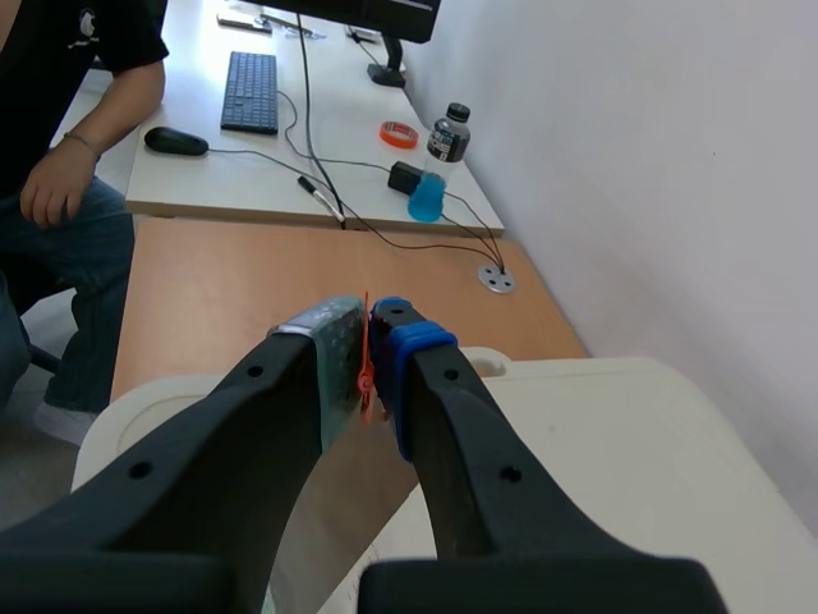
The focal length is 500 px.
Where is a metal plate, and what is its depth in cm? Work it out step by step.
Pixel: (499, 282)
Opposite edges: (478, 274), (515, 285)
Apparent size = √((515 - 478)² + (285 - 274)²) = 39 px
Actual size ≈ 7.0 cm
Depth = focal length · actual size / apparent size = 500 · 7.0 / 39 = 89.7 cm
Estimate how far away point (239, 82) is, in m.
1.11
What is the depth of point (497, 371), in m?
0.45
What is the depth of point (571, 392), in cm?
44.9
